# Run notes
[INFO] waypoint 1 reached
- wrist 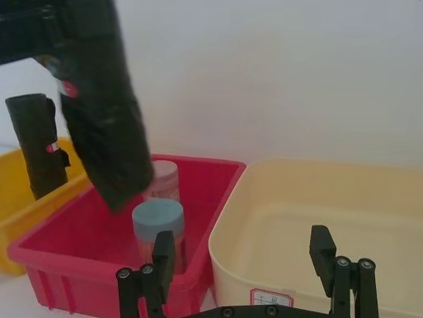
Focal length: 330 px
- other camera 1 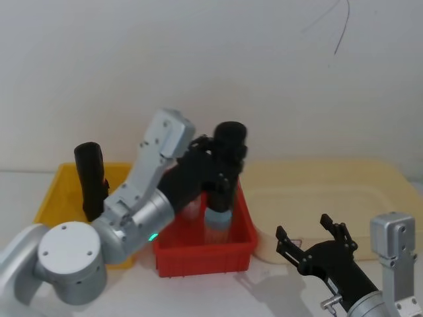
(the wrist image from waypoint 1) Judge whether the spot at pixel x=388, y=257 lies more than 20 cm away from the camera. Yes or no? Yes
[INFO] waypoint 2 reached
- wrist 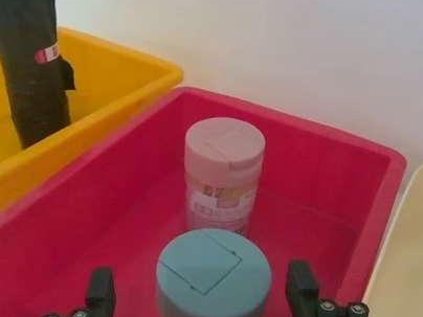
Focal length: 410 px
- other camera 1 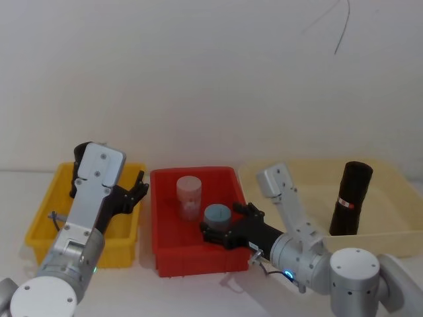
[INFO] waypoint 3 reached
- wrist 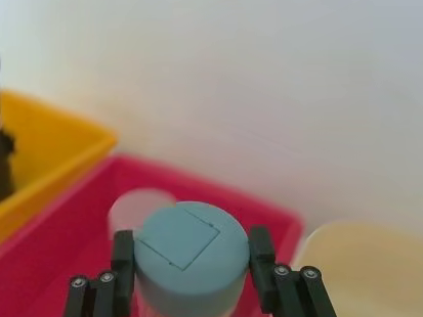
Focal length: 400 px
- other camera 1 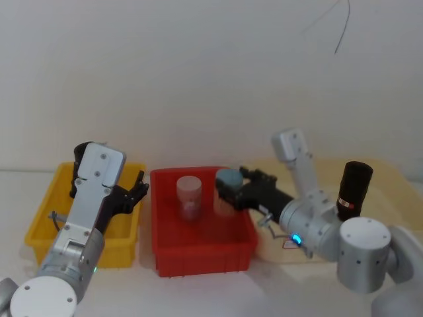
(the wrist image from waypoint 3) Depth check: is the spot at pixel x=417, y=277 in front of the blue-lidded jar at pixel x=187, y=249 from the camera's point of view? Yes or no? No
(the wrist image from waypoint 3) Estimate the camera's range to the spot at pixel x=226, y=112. 38.9 cm
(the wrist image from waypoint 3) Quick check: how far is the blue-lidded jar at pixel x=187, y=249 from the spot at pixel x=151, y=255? 1.4 cm
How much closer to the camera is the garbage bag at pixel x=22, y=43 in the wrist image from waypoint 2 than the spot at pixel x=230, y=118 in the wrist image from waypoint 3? 9.4 cm
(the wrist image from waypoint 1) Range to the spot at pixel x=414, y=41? 38.6 cm
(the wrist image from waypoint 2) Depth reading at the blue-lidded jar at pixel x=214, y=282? 16.6 cm
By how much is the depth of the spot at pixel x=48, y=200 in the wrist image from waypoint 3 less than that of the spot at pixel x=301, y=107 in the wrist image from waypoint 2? 6.5 cm
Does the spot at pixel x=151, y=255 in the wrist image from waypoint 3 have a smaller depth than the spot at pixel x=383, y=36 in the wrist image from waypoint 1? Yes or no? Yes
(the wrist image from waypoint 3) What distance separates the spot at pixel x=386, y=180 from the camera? 34.7 cm
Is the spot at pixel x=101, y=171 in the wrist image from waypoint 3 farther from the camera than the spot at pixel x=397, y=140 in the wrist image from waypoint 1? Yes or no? No
